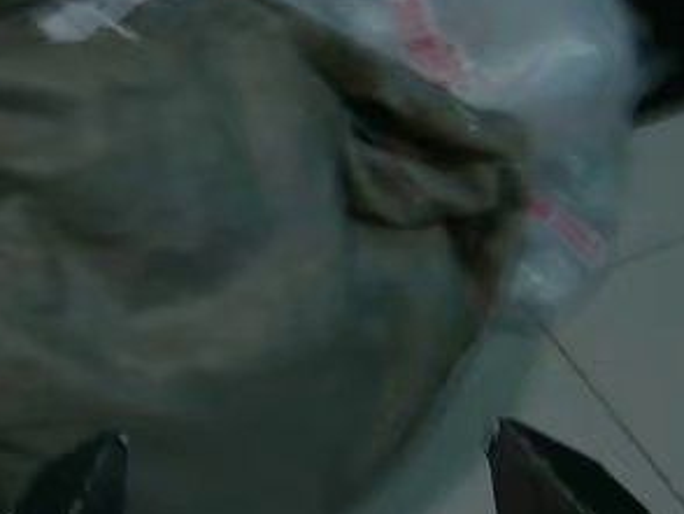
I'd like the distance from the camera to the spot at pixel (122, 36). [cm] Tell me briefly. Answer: Looks like 62.2 cm.
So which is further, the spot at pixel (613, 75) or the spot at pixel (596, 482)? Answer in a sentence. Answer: The spot at pixel (613, 75) is farther.
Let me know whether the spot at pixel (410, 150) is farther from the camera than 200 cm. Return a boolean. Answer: False
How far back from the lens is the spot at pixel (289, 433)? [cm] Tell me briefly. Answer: Roughly 65.2 cm.
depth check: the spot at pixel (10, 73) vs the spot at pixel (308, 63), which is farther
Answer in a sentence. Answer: The spot at pixel (308, 63) sits farther back.
